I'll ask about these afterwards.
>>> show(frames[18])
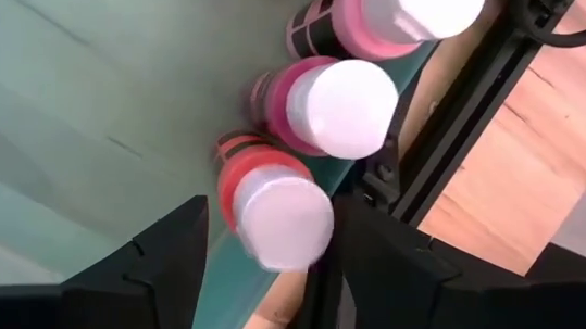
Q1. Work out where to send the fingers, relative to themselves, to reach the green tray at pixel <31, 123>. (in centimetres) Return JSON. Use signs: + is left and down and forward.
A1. {"left_cm": 11.8, "down_cm": -0.8, "forward_cm": 7.4}

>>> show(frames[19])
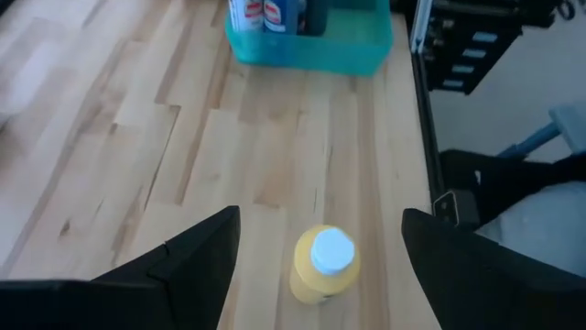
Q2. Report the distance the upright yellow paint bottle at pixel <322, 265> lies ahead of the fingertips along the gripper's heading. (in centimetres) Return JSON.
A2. {"result_cm": 6.4}

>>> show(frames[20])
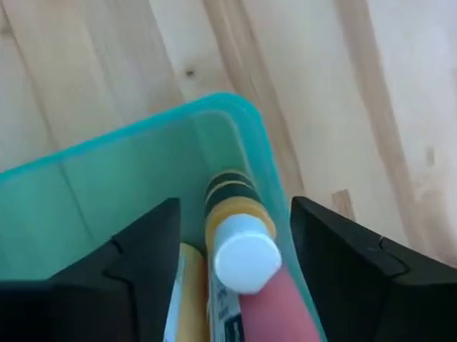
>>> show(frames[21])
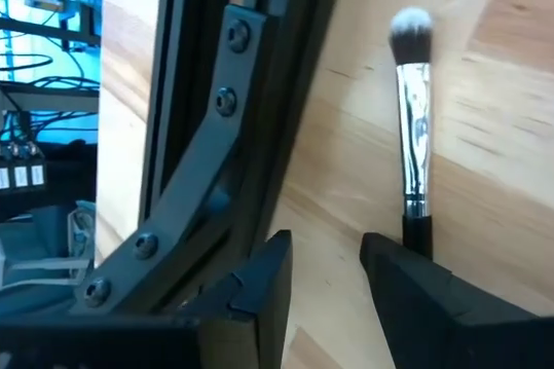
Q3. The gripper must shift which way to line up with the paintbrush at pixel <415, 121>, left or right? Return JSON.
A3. {"result": "right"}

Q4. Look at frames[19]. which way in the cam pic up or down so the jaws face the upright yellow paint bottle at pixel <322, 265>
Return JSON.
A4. {"result": "down"}

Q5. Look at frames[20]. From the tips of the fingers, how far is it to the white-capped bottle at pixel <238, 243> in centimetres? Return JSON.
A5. {"result_cm": 2.5}

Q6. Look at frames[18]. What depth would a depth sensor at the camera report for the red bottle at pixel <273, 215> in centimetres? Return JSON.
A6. {"result_cm": 9.3}

